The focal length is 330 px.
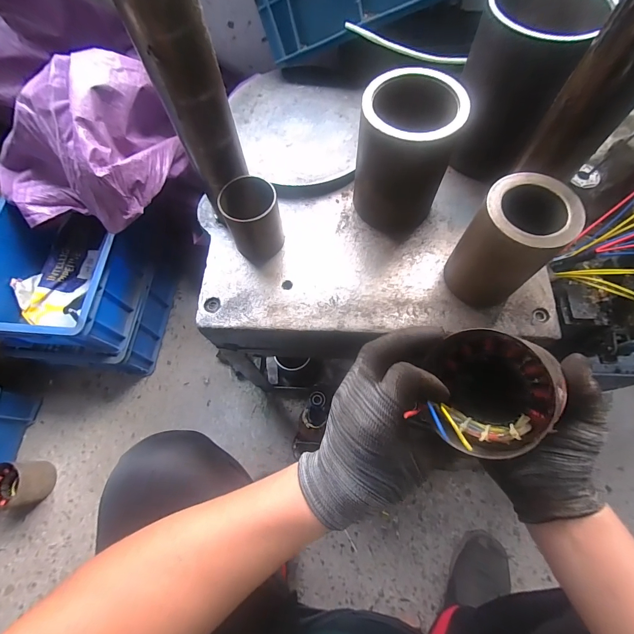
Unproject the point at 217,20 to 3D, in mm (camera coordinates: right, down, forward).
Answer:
(-226, -672, 752)

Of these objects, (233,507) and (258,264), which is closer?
(233,507)

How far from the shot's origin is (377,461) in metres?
0.242

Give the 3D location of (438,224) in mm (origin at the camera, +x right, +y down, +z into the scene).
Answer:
(174, -132, 473)

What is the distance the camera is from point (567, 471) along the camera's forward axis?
0.287 m

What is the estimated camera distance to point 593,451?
279 mm

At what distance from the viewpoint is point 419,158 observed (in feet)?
1.122

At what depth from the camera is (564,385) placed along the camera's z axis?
0.292m

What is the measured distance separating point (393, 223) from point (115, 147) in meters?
0.489

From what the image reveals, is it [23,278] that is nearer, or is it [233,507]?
[233,507]

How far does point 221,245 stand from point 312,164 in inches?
7.27

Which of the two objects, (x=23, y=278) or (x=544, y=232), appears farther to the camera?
(x=23, y=278)

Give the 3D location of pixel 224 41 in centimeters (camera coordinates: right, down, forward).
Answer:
(-22.0, -65.3, 78.7)

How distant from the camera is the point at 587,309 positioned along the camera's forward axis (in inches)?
19.94

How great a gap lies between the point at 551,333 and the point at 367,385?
296 millimetres

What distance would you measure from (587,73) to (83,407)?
1080mm

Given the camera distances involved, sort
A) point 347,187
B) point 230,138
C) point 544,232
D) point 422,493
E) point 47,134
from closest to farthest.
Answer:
point 544,232, point 230,138, point 347,187, point 47,134, point 422,493

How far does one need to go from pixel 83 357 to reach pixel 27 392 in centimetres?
22.4

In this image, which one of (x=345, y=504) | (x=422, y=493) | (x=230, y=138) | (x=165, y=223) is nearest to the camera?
(x=345, y=504)

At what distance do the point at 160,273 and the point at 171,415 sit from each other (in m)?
0.355

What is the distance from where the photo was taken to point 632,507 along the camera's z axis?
718 mm

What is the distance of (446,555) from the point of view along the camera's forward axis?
694 millimetres

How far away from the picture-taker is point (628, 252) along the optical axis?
481 millimetres
